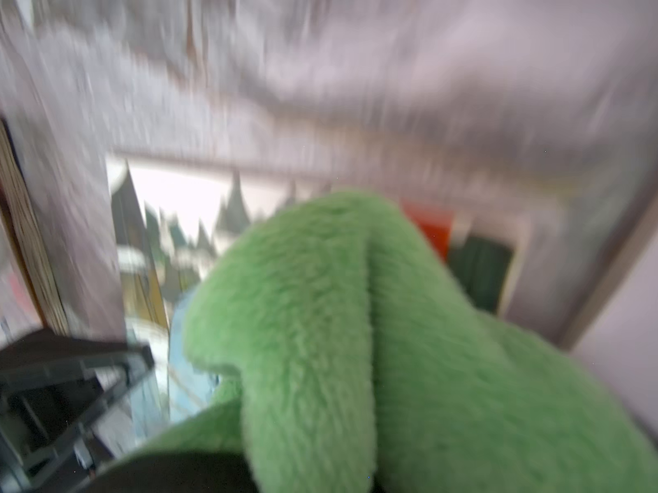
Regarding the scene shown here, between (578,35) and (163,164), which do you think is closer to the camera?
(578,35)

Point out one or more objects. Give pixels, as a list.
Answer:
- green cloth [381,342]

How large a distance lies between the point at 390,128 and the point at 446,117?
0.042ft

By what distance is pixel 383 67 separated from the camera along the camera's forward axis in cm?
6.9

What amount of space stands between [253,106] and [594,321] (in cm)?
10.3

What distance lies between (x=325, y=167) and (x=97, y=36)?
119 mm

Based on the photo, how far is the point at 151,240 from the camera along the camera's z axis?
5.06 inches

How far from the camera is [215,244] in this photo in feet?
0.361

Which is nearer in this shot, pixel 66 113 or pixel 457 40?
pixel 457 40

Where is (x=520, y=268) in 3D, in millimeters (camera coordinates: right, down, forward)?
(44, 5, 70)

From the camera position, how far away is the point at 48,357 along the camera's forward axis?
148 millimetres

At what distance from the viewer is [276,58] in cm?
7.9

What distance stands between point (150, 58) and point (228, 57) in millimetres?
40

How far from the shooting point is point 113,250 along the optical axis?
15.2 centimetres

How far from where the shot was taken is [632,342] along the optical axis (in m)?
0.066

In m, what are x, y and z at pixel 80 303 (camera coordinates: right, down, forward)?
(-0.194, 0.041, 0.199)

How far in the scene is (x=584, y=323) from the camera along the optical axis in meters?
0.068

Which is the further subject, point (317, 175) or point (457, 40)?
point (317, 175)
